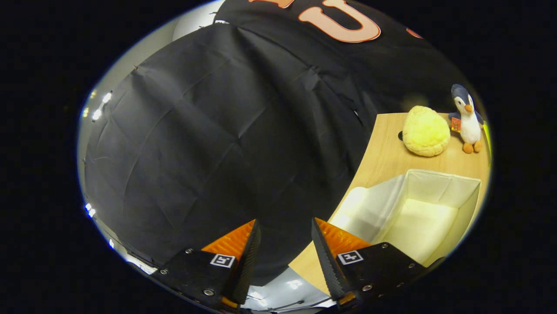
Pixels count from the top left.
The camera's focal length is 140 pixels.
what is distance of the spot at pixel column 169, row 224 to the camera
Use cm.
That's 43.4 centimeters.

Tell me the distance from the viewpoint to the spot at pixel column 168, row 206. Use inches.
Looks like 17.1 inches.

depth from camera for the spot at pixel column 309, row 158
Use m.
Roughly 0.786 meters from the viewpoint.

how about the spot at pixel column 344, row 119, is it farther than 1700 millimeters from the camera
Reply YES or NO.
NO

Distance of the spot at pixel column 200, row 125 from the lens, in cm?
It's about 47.4 centimeters away.

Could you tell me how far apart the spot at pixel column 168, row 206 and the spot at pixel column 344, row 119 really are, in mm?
Looks like 1062 millimeters.

